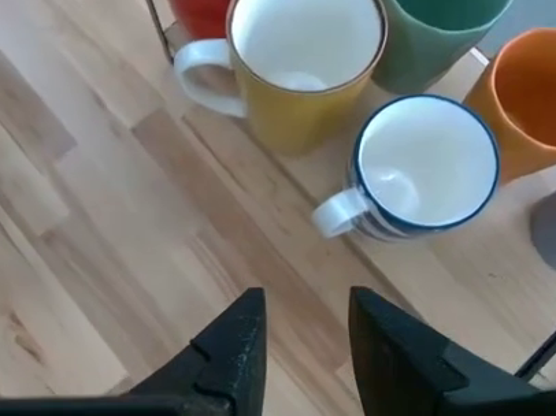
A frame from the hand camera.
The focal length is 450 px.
Were the orange mug at column 548, row 97 dragged directly away from the gripper, would it drift left or right in this view?
right
Turning the photo upside down by flipping it top to bottom, on which side would the white blue-rimmed mug at column 426, row 163 appear, left or right?
right
Suppose a caption reads 'the white blue-rimmed mug at column 426, row 163 appears on the right side of the orange mug at column 548, row 97'. Is the caption in error?
yes
Suppose the photo is turned upside down. Does the orange mug at column 548, row 97 end up nearer the top than the white blue-rimmed mug at column 426, row 163?
no
